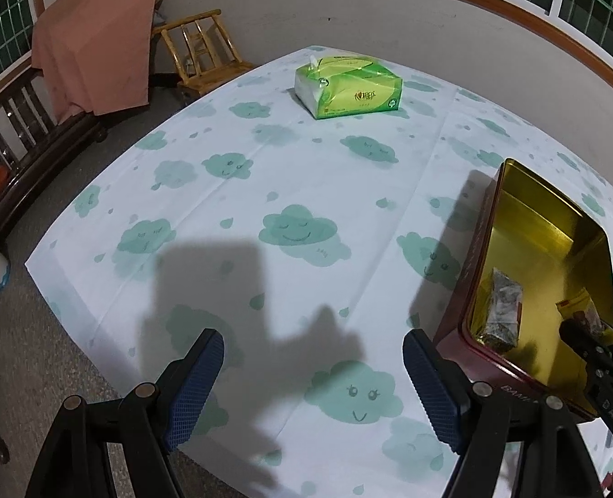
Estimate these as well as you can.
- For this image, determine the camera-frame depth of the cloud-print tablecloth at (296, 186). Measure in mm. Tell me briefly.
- 278 millimeters or so.
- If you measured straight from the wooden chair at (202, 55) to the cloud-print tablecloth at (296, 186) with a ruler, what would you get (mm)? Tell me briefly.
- 1626 millimeters
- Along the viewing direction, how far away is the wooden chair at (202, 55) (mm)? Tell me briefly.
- About 1303 millimeters from the camera.
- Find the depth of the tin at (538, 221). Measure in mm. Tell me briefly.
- 255 millimeters from the camera.
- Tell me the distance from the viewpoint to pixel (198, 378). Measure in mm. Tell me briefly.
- Estimated at 84 millimeters.
